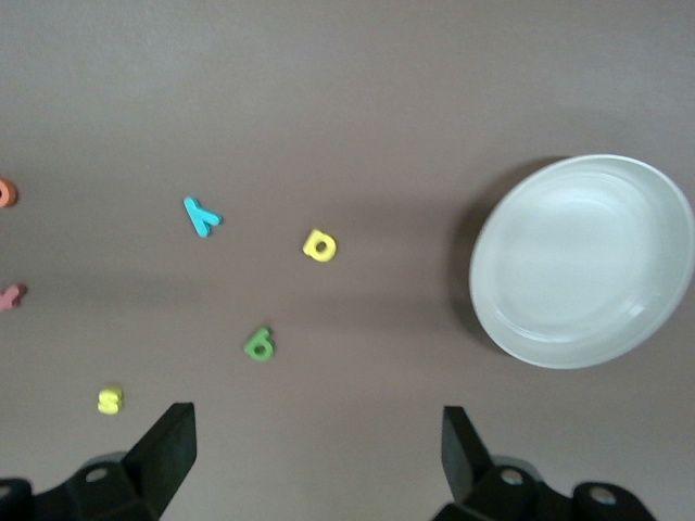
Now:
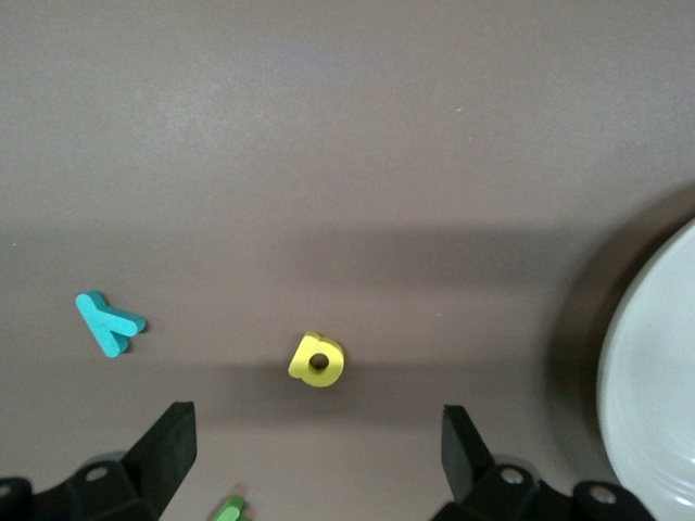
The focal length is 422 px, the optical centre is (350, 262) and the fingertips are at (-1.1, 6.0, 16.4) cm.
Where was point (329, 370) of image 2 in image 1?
[327, 252]
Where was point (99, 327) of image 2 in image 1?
[196, 218]
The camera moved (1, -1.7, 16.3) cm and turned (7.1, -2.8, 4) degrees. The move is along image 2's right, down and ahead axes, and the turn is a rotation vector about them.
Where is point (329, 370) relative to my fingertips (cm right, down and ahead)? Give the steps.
Match in image 1: (327, 252)
Lens distortion: small
Corrected for the turn = (327, 252) rotated by (-7.1, 2.8, -4) degrees = (349, 305)
Disparity in y = 305 − 370 = -65 px
Pixels from centre = 305 − 262 = 43 px
Depth = (focal length × move down − pixels from centre × move ahead) / disparity = (422 × (-1.7) − 43 × 16.3) / (-65) = (-717.4 − 700.9) / (-65) = -1418.3 / (-65) = 21.8 cm
Right of the camera = (x − centre x) × depth / focal length = (329 − 350) × 21.8 / 422 = -1.1 cm
Down from the camera = (y − centre y) × depth / focal length = (370 − 262) × 21.8 / 422 = 5.6 cm
From the fingertips = (right, down, depth) − fingertips = (-1.1, 5.6, 21.8) − (-1.1, 6.0, 16.4) = (0.0, -0.4, 5.4) cm
Between the fingers? no
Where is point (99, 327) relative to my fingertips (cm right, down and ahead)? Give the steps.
Match in image 1: (196, 218)
Lens distortion: small
Corrected for the turn = (196, 218) rotated by (-7.1, 2.8, -4) degrees = (219, 281)
Disparity in x = 219 − 99 = 120 px
Pixels from centre = 219 − 350 = -131 px
Depth = (focal length × move right − pixels from centre × move ahead) / disparity = (422 × 1 − (-131) × 16.3) / 120 = (422 − (-2135.3)) / 120 = 2557.3 / 120 = 21.3 cm
Right of the camera = (x − centre x) × depth / focal length = (99 − 350) × 21.3 / 422 = -12.7 cm
Down from the camera = (y − centre y) × depth / focal length = (327 − 262) × 21.3 / 422 = 3.3 cm
From the fingertips = (right, down, depth) − fingertips = (-12.7, 3.3, 21.3) − (-1.1, 6.0, 16.4) = (-11.6, -2.7, 4.9) cm
Between the fingers? no
